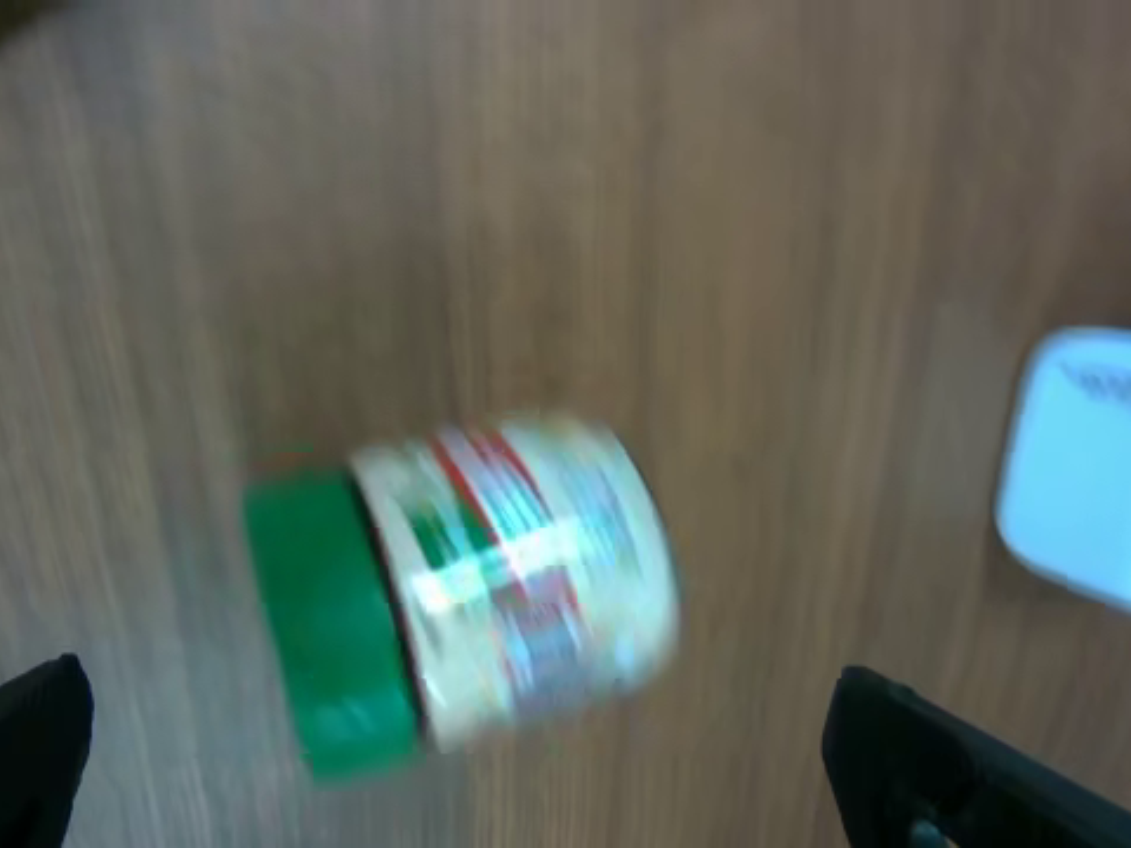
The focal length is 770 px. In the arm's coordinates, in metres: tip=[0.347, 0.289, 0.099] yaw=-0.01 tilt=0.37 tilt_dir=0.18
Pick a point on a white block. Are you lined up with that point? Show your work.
White block: pixel (1113, 509)
Going straight down, the gripper lands at: (302, 414)
Offset right in the image: about 0.256 m
Offset up in the image: about -0.049 m
Image right, in the arm's axes = (cos(yaw), sin(yaw)) = (cos(-0.01), sin(-0.01)) = (1.000, -0.010)
Image up, in the arm's axes = (-sin(yaw), cos(yaw)) = (0.010, 1.000)
Move = offset right * image right + offset up * image up = 0.256 * (1.000, -0.010) + (-0.049) * (0.010, 1.000) = (0.256, -0.052) m
Goal = tip + move = (0.347, 0.289) + (0.256, -0.052) = (0.603, 0.237) m
Distance to move = sqrt(0.256^2 + (-0.052)^2) = 0.261 m
Lined up (within 0.02 m)? 0.261 >= 0.02, so no
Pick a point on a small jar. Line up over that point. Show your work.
Small jar: pixel (477, 606)
Going straight down, the gripper lands at: (302, 414)
Offset right in the image: about 0.021 m
Offset up in the image: about -0.022 m
Image right, in the arm's axes = (cos(yaw), sin(yaw)) = (cos(-0.01), sin(-0.01)) = (1.000, -0.010)
Image up, in the arm's axes = (-sin(yaw), cos(yaw)) = (0.010, 1.000)
Move = offset right * image right + offset up * image up = 0.021 * (1.000, -0.010) + (-0.022) * (0.010, 1.000) = (0.021, -0.022) m
Goal = tip + move = (0.347, 0.289) + (0.021, -0.022) = (0.368, 0.267) m
Distance to move = sqrt(0.021^2 + (-0.022)^2) = 0.030 m
Lined up before moving (within 0.02 m)? 0.030 >= 0.02, so no
